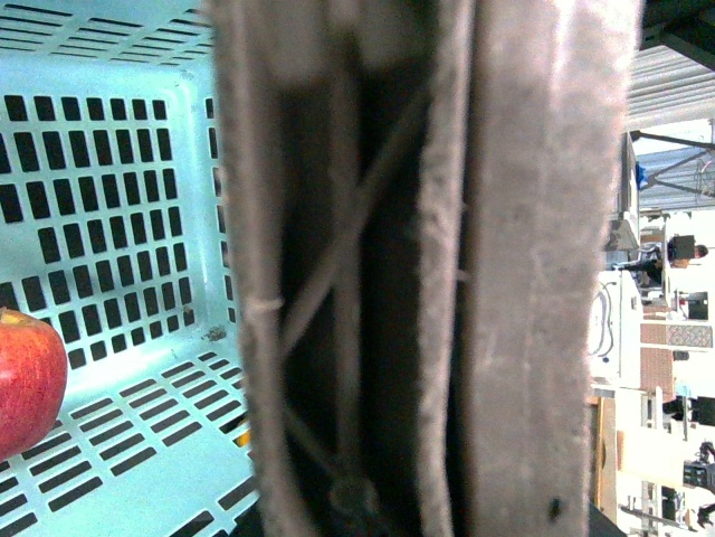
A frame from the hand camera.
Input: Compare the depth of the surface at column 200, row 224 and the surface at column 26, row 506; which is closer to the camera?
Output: surface at column 26, row 506
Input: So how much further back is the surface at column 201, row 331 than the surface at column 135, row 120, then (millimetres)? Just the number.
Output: 76
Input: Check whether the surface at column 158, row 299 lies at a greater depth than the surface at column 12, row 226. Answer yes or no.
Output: Yes.
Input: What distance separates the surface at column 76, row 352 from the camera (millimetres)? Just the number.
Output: 289
